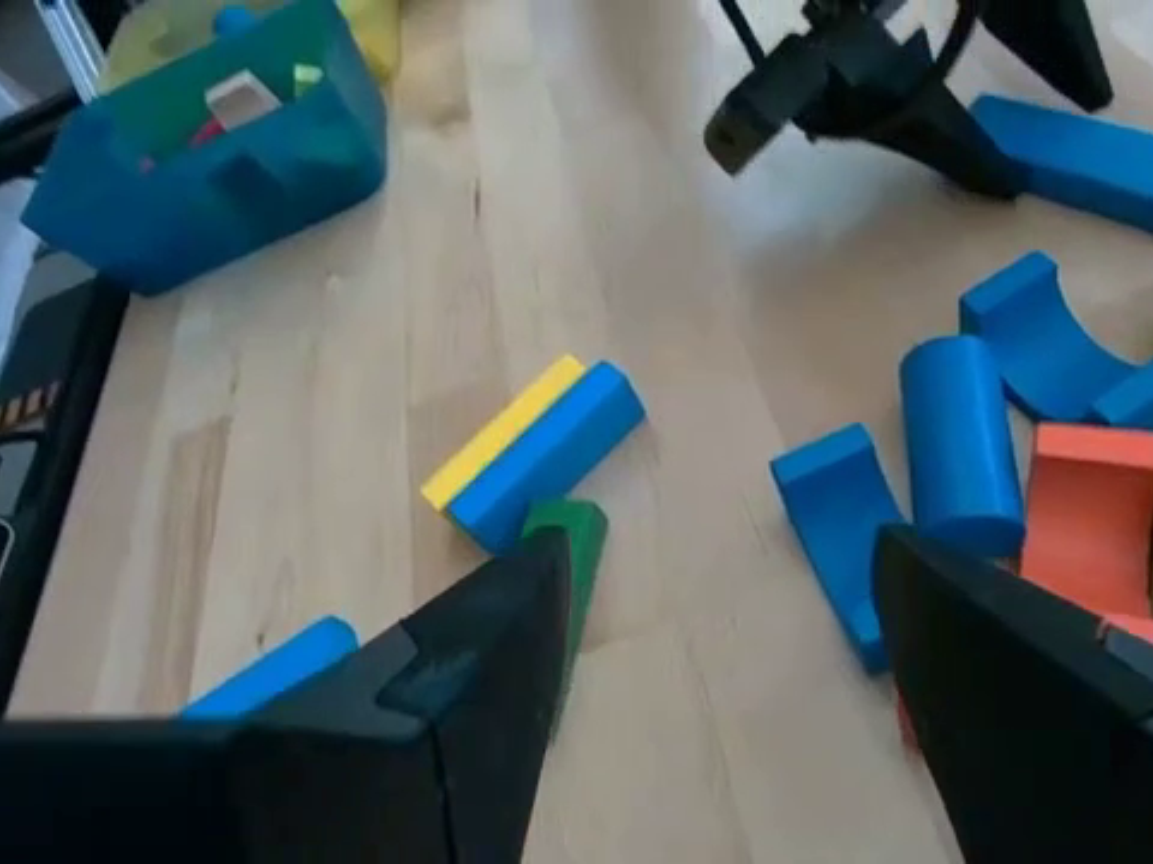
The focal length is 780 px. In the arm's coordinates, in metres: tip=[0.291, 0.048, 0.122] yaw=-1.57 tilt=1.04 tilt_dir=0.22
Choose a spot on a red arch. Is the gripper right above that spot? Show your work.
Red arch: at (1091, 510)
Spot straight below the gripper: (849, 768)
Gap right in the picture ≈ 0.073 m
Gap up in the picture ≈ 0.055 m
Picture right, in the arm's axes = (cos(yaw), sin(yaw)) = (cos(-1.57), sin(-1.57)) = (0.001, -1.000)
Picture up, in the arm's axes = (-sin(yaw), cos(yaw)) = (1.000, 0.001)
Move = gap right * picture right + gap up * picture up = 0.073 * (0.001, -1.000) + 0.055 * (1.000, 0.001) = (0.055, -0.073) m
New position = tip + move = (0.291, 0.048) + (0.055, -0.073) = (0.346, -0.025) m
Length of the move = sqrt(0.055^2 + (-0.073)^2) = 0.091 m
Lined up (within 0.02 m)? 0.091 >= 0.02, so no
